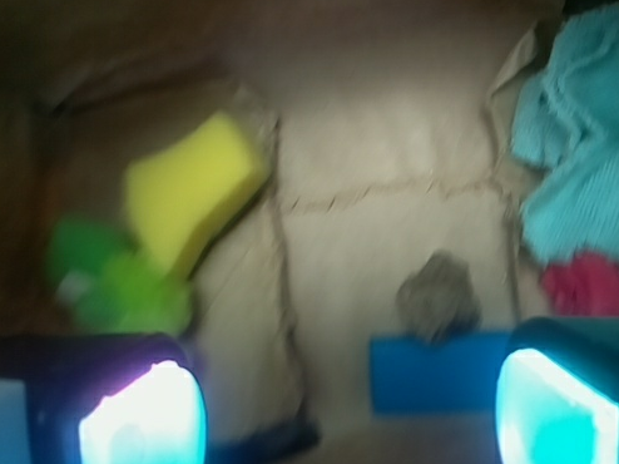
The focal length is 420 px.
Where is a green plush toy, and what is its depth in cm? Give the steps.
Pixel: (113, 289)
Opposite edges: (81, 326), (139, 253)
Size in pixels = sqrt((139 - 81)^2 + (326 - 253)^2) = 93 px
Real size ≈ 3.3 cm
Depth = focal length * real size / size in pixels = 420 * 3.3 / 93 = 14.9 cm
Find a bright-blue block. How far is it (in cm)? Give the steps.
Pixel: (450, 376)
Opposite edges: (439, 346), (443, 413)
Size in pixels = sqrt((443 - 439)^2 + (413 - 346)^2) = 67 px
Real size ≈ 2.9 cm
Depth = focal length * real size / size in pixels = 420 * 2.9 / 67 = 18.2 cm
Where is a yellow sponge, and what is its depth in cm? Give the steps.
Pixel: (186, 191)
Opposite edges: (140, 243), (236, 126)
Size in pixels = sqrt((236 - 140)^2 + (243 - 126)^2) = 151 px
Real size ≈ 5.9 cm
Depth = focal length * real size / size in pixels = 420 * 5.9 / 151 = 16.4 cm
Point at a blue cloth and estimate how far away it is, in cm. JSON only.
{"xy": [603, 119], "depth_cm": 14.9}
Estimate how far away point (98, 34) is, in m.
0.16
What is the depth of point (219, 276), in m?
0.18
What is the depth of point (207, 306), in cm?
18.0
